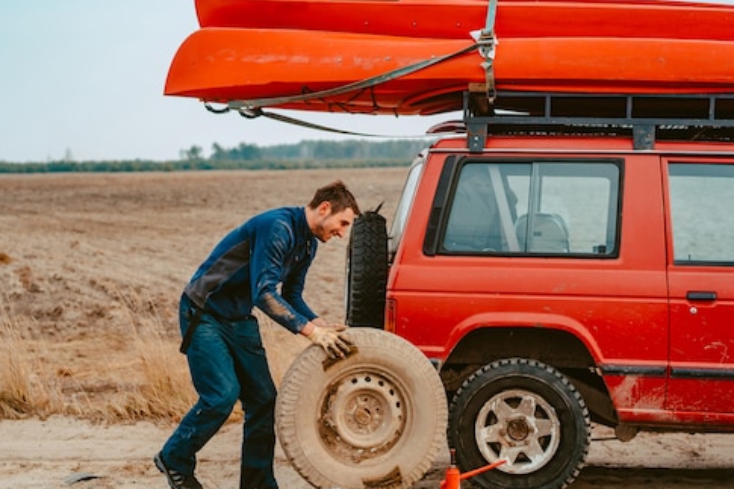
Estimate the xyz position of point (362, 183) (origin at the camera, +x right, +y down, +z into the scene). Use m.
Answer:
(-0.17, -2.26, 49.64)

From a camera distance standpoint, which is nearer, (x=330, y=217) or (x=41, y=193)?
(x=330, y=217)

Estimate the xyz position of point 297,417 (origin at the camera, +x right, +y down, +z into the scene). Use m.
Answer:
(-0.38, 0.93, 7.18)

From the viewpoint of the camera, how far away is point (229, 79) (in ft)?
25.6

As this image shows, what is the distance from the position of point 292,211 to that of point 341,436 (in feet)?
4.17

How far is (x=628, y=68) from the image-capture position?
7.47 m

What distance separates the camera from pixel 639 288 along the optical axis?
23.9ft

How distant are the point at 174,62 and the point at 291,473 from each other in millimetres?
2879

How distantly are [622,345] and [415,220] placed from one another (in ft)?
4.37

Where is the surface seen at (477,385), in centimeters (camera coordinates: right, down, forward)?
(60, 77, 727)

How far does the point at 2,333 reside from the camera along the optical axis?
50.4 ft

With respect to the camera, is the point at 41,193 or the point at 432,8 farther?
the point at 41,193

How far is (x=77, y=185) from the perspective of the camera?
56946mm

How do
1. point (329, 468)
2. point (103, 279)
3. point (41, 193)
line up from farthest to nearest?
point (41, 193), point (103, 279), point (329, 468)

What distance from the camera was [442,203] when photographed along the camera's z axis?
24.5 ft

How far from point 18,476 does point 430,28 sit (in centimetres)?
410

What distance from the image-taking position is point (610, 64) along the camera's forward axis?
7485 millimetres

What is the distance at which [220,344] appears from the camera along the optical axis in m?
7.44

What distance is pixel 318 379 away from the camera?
721 cm

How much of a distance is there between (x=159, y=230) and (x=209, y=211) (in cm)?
629

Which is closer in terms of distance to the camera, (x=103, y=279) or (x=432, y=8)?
(x=432, y=8)

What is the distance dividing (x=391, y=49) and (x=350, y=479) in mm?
2458

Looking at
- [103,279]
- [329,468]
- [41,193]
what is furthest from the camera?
[41,193]
